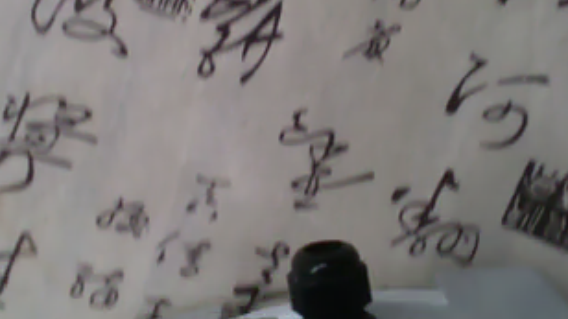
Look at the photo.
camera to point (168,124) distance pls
319 millimetres

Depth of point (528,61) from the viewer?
312 millimetres

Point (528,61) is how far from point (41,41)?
183 millimetres

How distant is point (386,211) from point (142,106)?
103 millimetres

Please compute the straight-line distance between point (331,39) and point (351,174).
53 millimetres

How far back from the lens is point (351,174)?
323 millimetres

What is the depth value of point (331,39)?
310 millimetres

